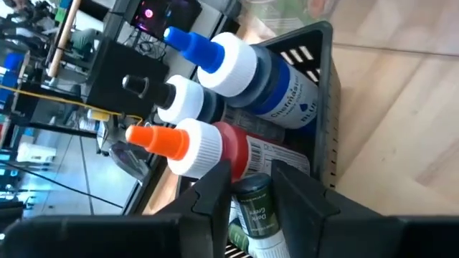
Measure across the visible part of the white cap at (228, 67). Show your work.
Real span: about 2.5 cm
Edge pixels: (216, 92), (241, 40)
Span in the image = sqrt((241 - 216)^2 + (92 - 40)^2) = 58 px
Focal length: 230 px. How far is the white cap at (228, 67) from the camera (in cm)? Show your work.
Distance from the camera = focal length * real span / span in the image = 230 * 2.5 / 58 = 9.9 cm
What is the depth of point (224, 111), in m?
0.123
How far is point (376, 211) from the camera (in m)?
0.131
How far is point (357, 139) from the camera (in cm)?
14.6
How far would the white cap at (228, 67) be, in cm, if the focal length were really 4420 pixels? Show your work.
Distance from the camera = focal length * real span / span in the image = 4420 * 2.5 / 58 = 190.5 cm
